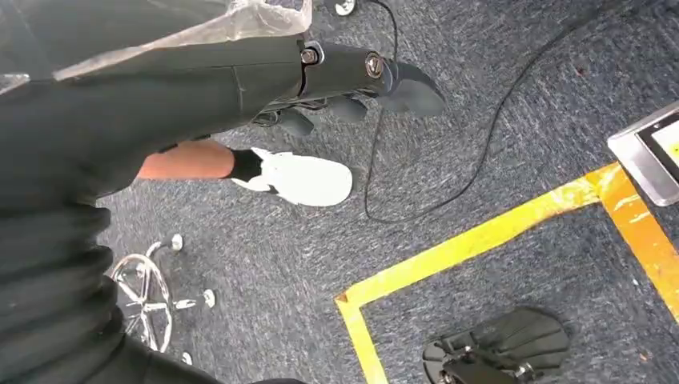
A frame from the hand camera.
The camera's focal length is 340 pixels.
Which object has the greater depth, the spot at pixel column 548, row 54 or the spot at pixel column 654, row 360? spot at pixel column 548, row 54
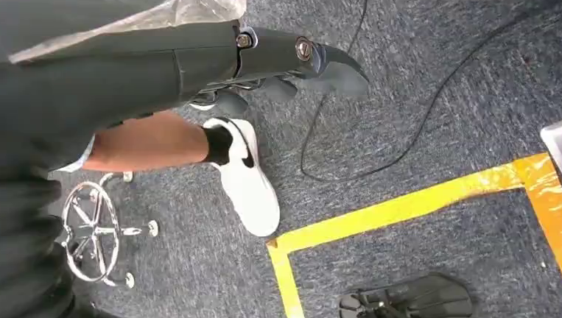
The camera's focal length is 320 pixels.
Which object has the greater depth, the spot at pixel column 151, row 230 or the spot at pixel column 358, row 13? spot at pixel column 151, row 230
